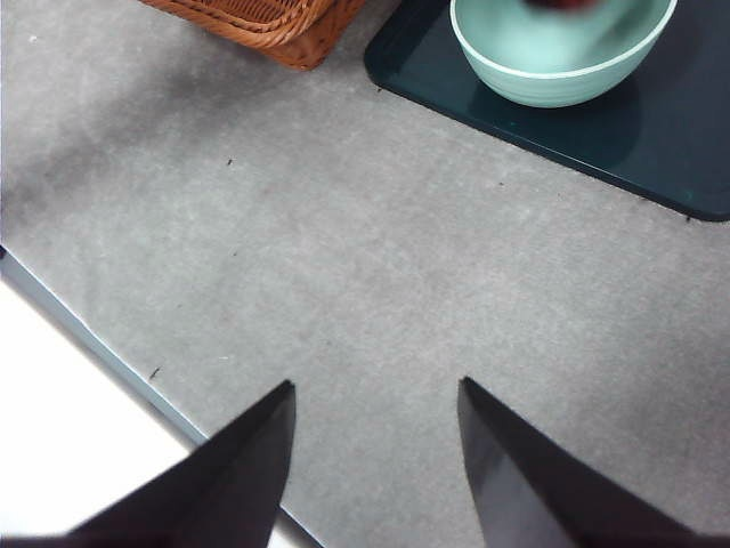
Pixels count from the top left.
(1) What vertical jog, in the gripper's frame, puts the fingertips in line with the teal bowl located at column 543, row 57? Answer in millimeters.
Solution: You'd move 81 millimeters up.
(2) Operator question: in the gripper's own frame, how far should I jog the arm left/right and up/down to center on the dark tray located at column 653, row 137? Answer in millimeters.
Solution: It's 162 millimeters right and 37 millimeters up in the gripper's frame.
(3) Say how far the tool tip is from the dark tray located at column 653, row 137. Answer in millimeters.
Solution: 263 millimeters from the fingertips.
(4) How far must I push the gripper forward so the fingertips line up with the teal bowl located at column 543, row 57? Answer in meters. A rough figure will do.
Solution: I'd say 0.26 meters.
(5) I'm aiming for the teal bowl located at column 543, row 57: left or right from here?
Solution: Right!
